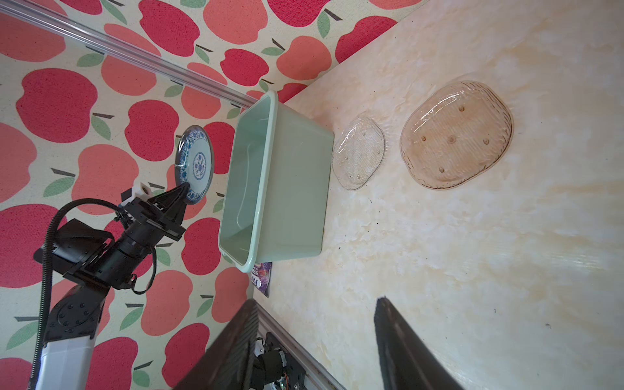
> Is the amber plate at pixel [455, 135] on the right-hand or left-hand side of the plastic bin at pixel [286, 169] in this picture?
right
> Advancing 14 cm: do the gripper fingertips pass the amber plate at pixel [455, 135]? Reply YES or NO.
NO
